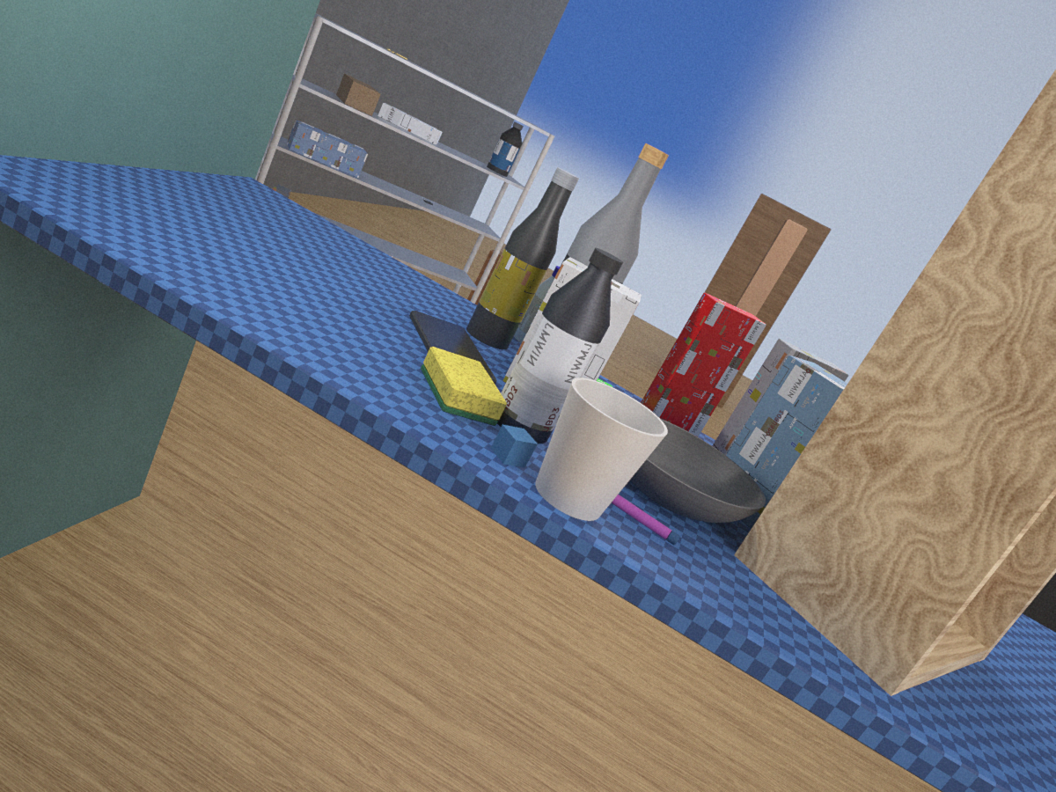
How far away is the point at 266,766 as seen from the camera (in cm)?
105.9

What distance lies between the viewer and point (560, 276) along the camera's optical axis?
34.52 inches

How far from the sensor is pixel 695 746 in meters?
1.524

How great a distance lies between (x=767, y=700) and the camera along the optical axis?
5.885 ft

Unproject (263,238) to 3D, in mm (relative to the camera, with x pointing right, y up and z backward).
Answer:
(-321, 191, -979)

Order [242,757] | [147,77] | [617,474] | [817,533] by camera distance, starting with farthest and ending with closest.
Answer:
[242,757], [147,77], [817,533], [617,474]

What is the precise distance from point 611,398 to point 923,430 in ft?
0.856

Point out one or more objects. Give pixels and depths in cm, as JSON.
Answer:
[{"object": "bottle", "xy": [560, 348], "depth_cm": 75.7}, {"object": "sponge", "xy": [463, 386], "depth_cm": 76.1}]

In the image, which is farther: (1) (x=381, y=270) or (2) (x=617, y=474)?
(1) (x=381, y=270)

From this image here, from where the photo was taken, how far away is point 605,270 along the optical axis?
0.749 m

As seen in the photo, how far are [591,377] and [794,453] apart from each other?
22.9 centimetres

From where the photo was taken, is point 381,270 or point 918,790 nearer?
point 381,270

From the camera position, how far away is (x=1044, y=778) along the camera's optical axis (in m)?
0.659

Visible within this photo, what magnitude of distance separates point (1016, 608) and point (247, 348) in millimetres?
787

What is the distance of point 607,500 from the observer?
0.687 m

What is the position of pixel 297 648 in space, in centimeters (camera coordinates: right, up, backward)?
(-36.5, -39.8, -127.3)

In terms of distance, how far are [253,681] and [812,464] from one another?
0.868 meters

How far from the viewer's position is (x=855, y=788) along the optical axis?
164.9cm
